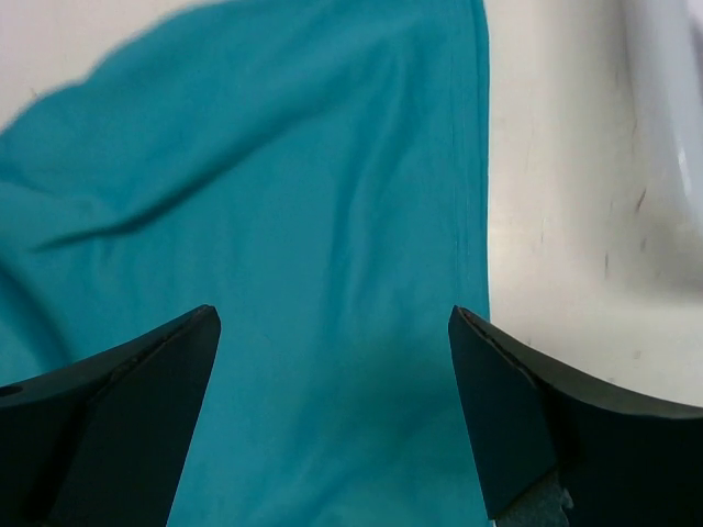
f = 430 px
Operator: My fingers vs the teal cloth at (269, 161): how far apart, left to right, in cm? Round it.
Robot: 5 cm left
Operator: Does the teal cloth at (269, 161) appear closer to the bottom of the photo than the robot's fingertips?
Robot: No
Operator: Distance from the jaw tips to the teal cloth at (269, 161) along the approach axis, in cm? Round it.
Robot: Approx. 16 cm
